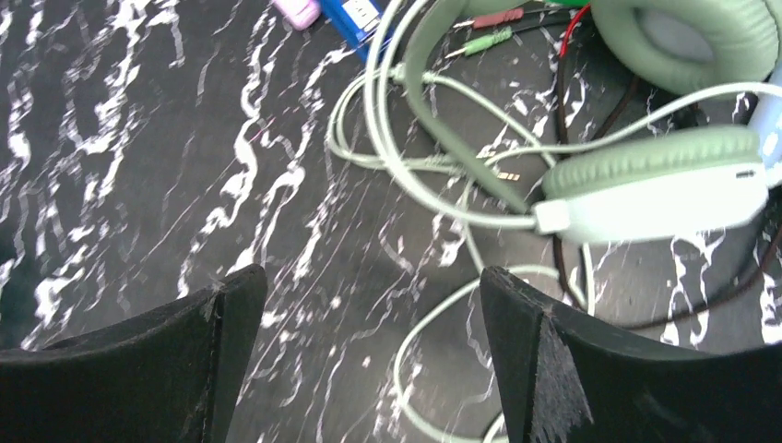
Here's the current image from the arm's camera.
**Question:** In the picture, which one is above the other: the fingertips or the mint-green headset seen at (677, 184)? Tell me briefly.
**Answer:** The mint-green headset seen at (677, 184) appears above the fingertips in the picture.

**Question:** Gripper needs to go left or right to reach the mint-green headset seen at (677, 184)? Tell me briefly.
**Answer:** Right.

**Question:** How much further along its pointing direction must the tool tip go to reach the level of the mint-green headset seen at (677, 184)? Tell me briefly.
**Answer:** 4.2 cm ahead.

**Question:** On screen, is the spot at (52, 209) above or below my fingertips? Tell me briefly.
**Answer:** In the photo, the spot at (52, 209) is above the fingertips.

